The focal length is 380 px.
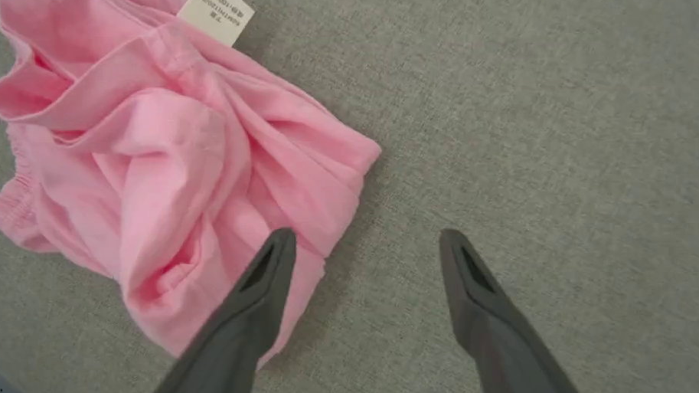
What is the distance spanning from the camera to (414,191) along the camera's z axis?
190mm

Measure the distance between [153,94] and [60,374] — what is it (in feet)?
0.562

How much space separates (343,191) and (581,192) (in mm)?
121

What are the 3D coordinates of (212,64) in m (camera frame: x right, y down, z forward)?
(-0.058, -0.056, 0.161)

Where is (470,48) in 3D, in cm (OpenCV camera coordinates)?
(6.5, -8.0, 20.0)

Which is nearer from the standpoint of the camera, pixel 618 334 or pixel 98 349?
pixel 618 334

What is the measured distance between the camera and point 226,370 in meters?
0.066

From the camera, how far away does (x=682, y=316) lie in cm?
17.4

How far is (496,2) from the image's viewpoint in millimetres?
205

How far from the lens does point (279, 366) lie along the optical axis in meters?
0.192

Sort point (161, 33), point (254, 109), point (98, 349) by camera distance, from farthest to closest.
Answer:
point (98, 349)
point (254, 109)
point (161, 33)

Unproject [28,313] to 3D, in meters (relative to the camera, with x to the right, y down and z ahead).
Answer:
(-0.176, 0.064, 0.210)

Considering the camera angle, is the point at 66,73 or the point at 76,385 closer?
the point at 66,73

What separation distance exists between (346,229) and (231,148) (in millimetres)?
72

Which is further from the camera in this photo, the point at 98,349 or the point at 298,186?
the point at 98,349

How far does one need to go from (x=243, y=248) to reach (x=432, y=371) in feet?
0.356

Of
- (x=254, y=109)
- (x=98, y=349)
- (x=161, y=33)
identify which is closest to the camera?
(x=161, y=33)

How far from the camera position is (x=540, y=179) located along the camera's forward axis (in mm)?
187

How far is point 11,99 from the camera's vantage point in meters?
0.146

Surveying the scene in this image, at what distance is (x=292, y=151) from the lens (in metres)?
0.158

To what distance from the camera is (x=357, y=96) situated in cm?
19.8

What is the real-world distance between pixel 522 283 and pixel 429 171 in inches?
2.81

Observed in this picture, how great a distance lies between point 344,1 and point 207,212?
0.463 feet
